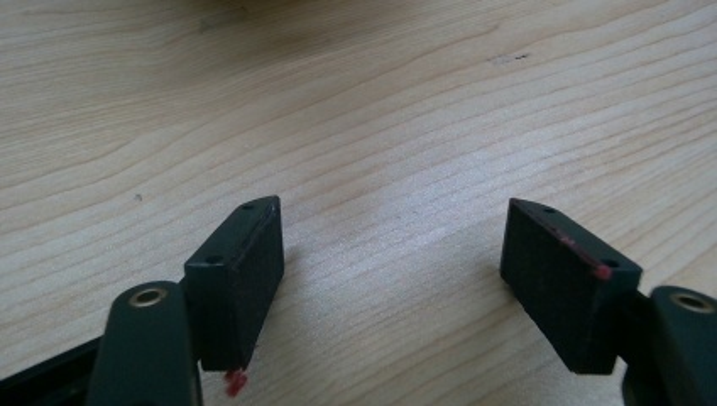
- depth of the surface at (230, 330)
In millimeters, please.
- 69 millimeters.
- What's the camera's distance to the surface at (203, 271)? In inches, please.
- 2.6 inches.
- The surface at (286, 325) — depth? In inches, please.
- 4.7 inches.
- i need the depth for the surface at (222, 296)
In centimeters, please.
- 6.7 centimeters.
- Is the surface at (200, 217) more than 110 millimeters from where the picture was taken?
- Yes.
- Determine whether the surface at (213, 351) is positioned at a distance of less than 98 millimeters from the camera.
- Yes.
